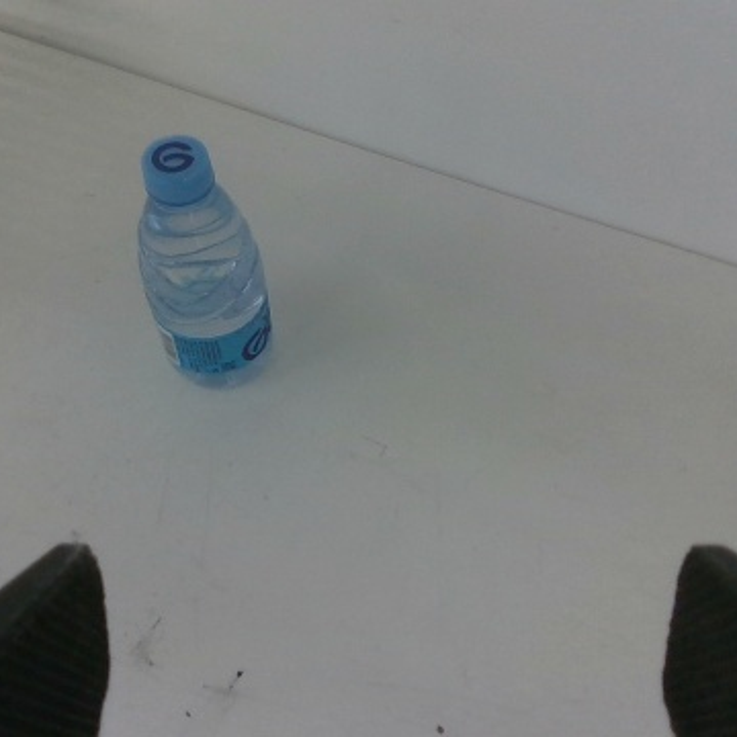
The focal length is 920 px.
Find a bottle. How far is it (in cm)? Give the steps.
Location: (201, 265)
Opposite edges: (141, 276), (256, 247)
Size in the image = sqrt((256 - 141)**2 + (276 - 247)**2) = 119 px
Physical size ~ 6.2 cm
Distance = focal length * physical size / size in the image = 920 * 6.2 / 119 = 47.9 cm
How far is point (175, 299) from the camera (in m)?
0.483
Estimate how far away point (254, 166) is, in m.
0.664
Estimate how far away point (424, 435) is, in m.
0.542
